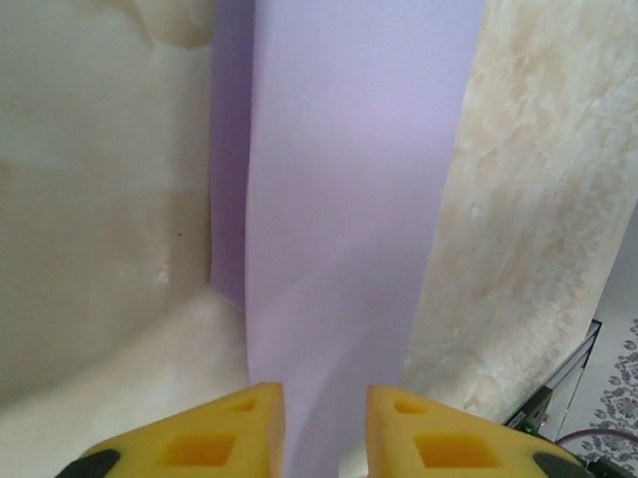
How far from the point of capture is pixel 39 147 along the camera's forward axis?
0.256 feet

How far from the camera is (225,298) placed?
11.9 cm

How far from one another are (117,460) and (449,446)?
0.166ft

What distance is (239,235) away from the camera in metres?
0.12

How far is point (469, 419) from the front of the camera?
7.4 centimetres

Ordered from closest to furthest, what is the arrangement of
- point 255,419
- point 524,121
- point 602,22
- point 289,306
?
point 255,419 < point 289,306 < point 524,121 < point 602,22

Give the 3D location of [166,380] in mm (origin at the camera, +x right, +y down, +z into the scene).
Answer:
(-39, 37, 115)

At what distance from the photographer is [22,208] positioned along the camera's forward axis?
79 mm

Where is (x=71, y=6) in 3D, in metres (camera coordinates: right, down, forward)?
(-0.041, -0.039, 0.075)

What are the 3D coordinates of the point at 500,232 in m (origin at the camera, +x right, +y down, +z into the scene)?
(0.100, -0.003, 0.245)

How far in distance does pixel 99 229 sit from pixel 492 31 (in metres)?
0.16

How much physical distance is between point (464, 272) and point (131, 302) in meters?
0.17

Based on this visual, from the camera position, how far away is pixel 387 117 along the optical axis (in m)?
0.13

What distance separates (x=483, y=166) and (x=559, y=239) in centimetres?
17.4

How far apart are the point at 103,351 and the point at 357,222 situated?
0.08 metres

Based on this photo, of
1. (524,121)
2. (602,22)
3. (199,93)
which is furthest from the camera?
(602,22)

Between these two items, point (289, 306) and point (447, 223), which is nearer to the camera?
point (289, 306)

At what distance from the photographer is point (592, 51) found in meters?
0.26

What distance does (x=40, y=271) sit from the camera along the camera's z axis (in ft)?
0.28

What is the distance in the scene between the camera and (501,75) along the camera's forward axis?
0.618 ft

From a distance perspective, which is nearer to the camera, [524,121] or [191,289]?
[191,289]

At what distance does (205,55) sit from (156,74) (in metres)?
0.01
